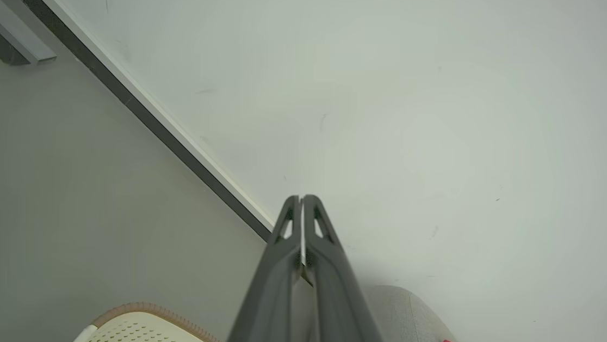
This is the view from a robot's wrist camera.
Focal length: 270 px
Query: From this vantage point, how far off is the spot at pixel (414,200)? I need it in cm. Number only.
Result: 67.1
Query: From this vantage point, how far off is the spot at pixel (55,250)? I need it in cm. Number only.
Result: 38.6
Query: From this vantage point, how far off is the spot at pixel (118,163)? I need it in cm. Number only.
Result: 55.1
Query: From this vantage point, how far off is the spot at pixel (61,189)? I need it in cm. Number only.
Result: 43.7
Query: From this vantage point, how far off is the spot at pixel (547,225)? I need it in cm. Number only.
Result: 65.3
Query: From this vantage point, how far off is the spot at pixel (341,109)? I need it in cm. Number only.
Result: 57.9
